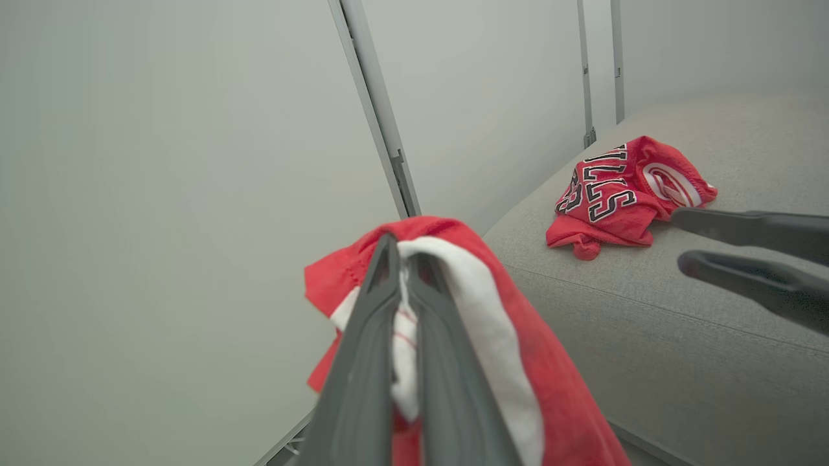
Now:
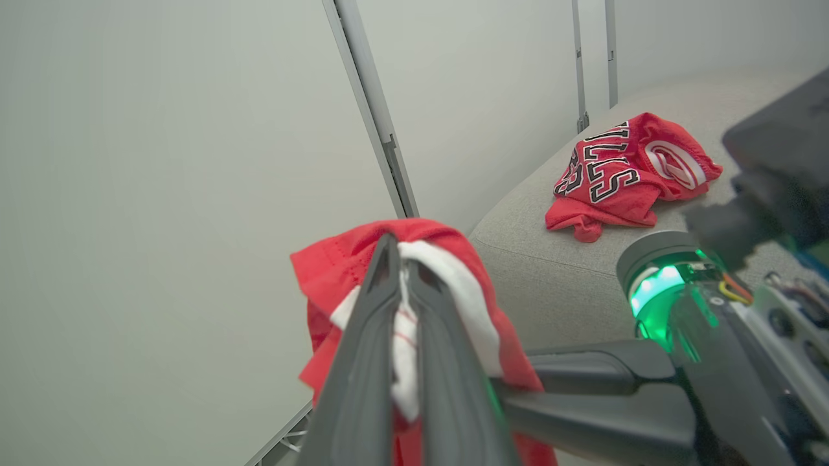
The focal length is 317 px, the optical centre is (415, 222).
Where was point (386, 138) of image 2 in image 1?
[394, 153]
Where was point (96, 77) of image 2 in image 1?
[123, 96]
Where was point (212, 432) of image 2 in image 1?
[218, 434]
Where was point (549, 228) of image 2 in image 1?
[549, 245]
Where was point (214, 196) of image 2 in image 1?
[229, 207]
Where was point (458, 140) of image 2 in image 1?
[464, 154]
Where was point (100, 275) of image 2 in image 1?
[120, 281]
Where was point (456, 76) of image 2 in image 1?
[463, 92]
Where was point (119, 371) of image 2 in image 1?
[134, 373]
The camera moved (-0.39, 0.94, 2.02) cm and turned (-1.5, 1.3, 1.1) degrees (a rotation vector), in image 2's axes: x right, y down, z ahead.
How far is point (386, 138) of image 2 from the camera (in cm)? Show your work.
Same point in image 1: (394, 153)
Lens distortion: small
With the camera's turn undone = (394, 153) rotated by (1.5, -1.3, -1.1) degrees = (385, 145)
Shift in y = 145 - 138 = 7 px, too small to triangulate
Depth by eye ≈ 73.9 cm
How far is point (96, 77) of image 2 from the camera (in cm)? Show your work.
Same point in image 1: (123, 96)
Lens distortion: too large to triangulate
Depth by eye ≈ 38.7 cm
